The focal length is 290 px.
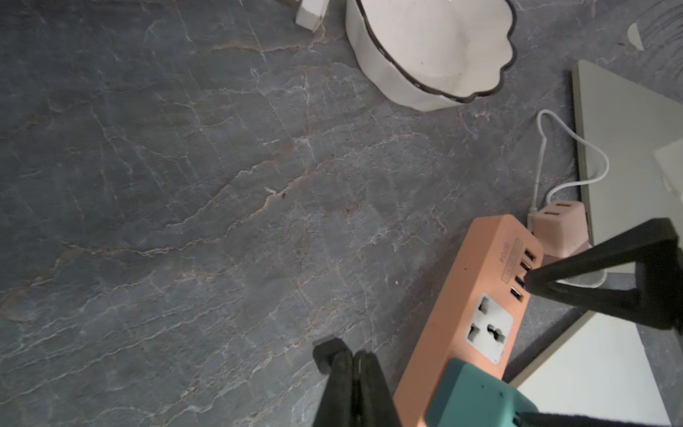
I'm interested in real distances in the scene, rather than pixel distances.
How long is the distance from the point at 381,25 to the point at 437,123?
8.5cm

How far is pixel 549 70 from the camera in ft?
0.987

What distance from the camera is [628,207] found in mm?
302

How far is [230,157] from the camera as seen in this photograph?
183 millimetres

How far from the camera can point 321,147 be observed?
0.204 m

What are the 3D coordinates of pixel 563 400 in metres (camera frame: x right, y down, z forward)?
(0.183, 0.144, 0.240)

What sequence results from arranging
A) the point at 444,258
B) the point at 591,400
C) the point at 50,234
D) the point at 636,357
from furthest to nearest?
1. the point at 636,357
2. the point at 591,400
3. the point at 444,258
4. the point at 50,234

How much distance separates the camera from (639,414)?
272 millimetres

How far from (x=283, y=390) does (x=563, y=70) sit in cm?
39.5

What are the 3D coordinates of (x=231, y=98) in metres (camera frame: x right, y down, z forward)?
(-0.069, -0.069, 0.186)

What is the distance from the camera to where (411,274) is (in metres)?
0.218

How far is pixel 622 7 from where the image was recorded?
369 millimetres

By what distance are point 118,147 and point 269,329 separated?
12.8 cm

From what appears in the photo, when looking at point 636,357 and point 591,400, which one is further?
point 636,357

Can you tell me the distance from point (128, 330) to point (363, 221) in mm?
145

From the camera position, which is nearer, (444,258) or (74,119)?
(74,119)

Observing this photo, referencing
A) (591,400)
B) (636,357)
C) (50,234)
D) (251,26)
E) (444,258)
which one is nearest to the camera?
(50,234)

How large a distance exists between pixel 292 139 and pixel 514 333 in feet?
0.661

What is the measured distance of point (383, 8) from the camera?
0.730ft

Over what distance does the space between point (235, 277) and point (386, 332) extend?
0.107 metres

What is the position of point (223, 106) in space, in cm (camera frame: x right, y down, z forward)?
(-7.3, -6.3, 18.4)

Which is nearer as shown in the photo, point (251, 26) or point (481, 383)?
point (481, 383)

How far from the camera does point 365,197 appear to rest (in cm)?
21.1
